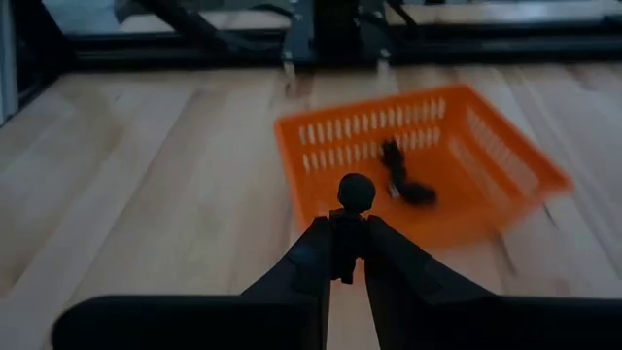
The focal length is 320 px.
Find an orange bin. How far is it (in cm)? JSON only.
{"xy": [427, 166], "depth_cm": 25.7}
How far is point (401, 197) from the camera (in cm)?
23.5
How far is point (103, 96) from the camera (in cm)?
36.8
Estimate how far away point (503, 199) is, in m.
0.22
